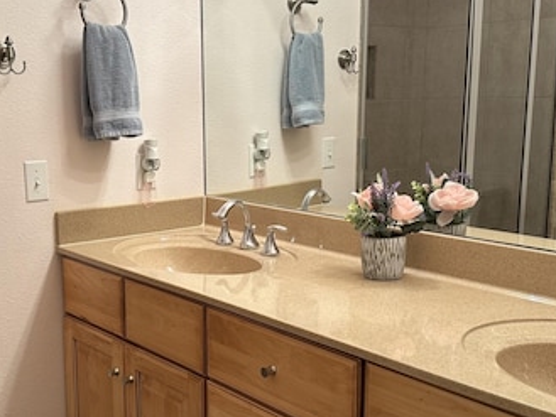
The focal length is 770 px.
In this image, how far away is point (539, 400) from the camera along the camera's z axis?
1.15 m

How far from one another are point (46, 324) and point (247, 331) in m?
0.83

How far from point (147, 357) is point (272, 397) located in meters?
0.45

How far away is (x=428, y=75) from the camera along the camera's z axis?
78.3 inches

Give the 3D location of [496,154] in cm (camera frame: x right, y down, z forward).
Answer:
(50, -12, 185)

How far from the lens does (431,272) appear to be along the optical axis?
6.38 feet

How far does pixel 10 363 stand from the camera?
2.12 meters

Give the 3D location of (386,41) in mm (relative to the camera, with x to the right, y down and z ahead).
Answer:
(278, -435, 2072)

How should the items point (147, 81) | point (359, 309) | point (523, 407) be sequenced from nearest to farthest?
1. point (523, 407)
2. point (359, 309)
3. point (147, 81)

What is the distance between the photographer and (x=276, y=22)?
7.80 feet

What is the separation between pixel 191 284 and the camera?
5.92 feet

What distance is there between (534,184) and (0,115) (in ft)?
4.37

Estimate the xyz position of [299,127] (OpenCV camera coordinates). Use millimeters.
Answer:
(62, -240, 2330)

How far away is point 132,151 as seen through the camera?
7.56ft

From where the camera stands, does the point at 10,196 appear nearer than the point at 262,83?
Yes

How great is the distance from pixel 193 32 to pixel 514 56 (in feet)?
3.40

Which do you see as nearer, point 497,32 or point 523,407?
point 523,407

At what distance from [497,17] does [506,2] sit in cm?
4

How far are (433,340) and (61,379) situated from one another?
1.25m

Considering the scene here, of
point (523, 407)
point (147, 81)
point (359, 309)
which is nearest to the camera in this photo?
point (523, 407)

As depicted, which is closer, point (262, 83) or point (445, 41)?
point (445, 41)

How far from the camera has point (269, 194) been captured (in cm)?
241

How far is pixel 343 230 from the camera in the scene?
2.14m
